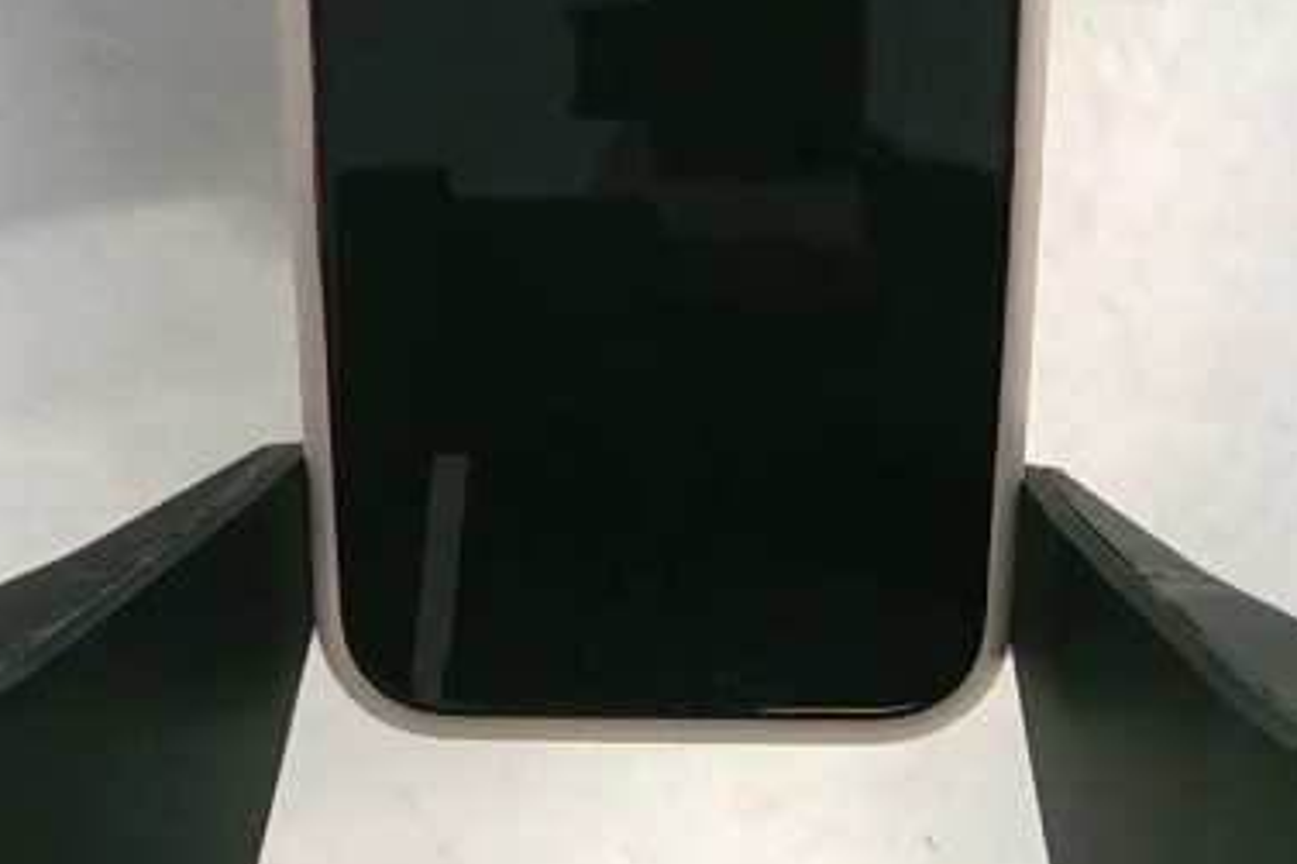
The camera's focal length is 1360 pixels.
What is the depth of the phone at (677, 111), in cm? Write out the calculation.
Physical size ≈ 7.4 cm
Edge pixels: (290, 111), (1037, 111)
Apparent size = 1037 − 290 = 747 px
Depth = focal length × physical size / apparent size = 1360 × 7.4 / 747 = 13.5 cm
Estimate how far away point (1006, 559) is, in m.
0.14
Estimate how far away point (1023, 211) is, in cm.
13.7
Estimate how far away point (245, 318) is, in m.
0.19
